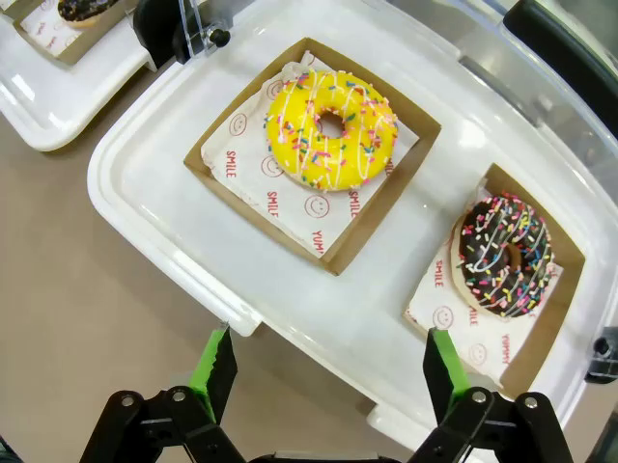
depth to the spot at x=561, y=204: 11in
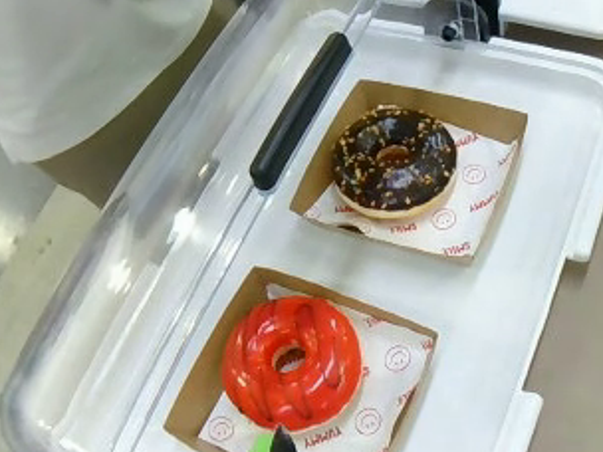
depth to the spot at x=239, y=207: 13in
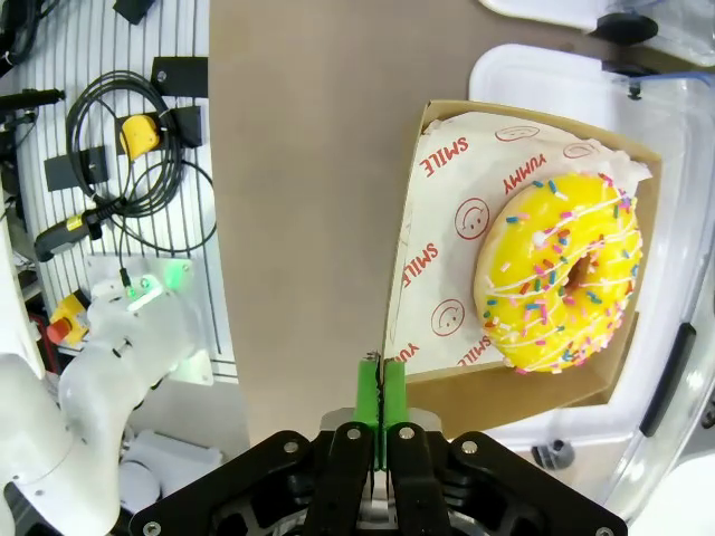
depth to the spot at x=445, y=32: 13in
